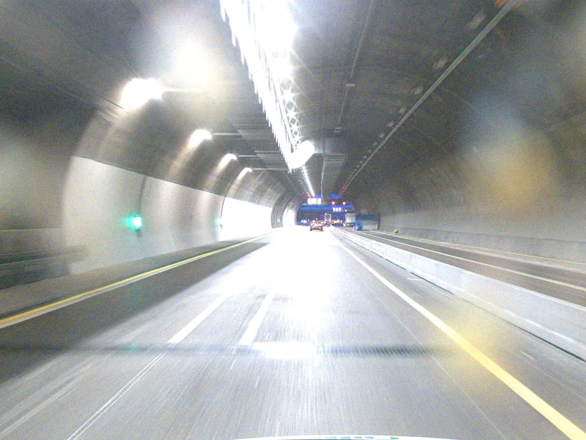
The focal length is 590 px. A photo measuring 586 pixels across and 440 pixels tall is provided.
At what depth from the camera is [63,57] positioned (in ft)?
40.6

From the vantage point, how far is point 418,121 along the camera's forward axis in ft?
114

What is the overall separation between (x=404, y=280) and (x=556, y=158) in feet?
37.5

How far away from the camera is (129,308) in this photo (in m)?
10.7

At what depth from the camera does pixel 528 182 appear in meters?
27.3

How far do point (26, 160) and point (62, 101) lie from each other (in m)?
2.31

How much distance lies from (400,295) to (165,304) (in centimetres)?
480

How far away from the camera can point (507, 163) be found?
28.8 meters

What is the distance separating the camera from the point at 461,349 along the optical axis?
7478mm

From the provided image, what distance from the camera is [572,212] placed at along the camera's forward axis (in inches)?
913

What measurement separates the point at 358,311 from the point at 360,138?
1521 inches

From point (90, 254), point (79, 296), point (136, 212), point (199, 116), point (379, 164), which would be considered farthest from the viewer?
point (379, 164)

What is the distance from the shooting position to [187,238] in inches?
1194

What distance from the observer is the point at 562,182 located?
77.7 feet

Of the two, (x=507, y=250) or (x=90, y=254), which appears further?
(x=507, y=250)

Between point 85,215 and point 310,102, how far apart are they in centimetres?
1837

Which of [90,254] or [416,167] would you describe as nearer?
[90,254]

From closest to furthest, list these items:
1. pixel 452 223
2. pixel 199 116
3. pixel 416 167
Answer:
pixel 199 116
pixel 452 223
pixel 416 167

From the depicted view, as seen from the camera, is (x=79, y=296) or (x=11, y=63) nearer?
(x=11, y=63)

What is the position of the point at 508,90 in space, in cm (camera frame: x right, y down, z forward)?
(831, -476, 2237)

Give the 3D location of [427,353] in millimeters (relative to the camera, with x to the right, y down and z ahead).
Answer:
(1556, 1473, 6791)

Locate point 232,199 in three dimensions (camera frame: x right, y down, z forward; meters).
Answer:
(-4.65, -1.51, 46.09)

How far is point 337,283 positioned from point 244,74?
19.1ft
